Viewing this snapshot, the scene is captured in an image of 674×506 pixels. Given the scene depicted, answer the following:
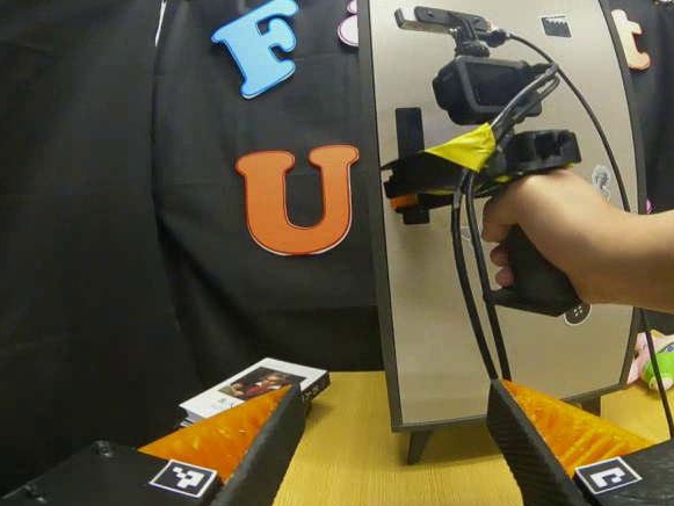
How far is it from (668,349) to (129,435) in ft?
4.092

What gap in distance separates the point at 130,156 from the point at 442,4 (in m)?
0.789

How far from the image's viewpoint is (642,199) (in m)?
0.355

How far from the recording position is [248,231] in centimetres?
89.2

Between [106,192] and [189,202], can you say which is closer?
[106,192]

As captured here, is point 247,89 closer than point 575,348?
No

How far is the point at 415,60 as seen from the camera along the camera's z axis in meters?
0.361

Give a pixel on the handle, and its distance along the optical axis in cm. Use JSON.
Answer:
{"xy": [408, 127], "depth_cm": 37.3}

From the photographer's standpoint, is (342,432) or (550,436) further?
(342,432)

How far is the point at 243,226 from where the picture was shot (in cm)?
89.2

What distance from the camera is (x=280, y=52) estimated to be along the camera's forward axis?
84.2 cm

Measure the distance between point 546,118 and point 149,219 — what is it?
88.7 cm

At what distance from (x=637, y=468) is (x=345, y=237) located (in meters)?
0.829

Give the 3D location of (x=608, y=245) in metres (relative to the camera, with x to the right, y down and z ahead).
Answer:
(0.149, -0.002, 0.165)

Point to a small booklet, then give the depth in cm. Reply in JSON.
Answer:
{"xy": [253, 383], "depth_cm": 62.8}

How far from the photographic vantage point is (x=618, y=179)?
0.358 m

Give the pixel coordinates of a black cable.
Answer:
[475,316]

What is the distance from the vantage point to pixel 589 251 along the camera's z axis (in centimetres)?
17.5

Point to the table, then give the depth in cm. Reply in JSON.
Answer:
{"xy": [348, 490], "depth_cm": 45.4}

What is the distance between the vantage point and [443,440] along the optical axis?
0.547 m

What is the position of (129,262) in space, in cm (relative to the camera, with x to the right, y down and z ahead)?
(-51.1, 3.6, 80.9)
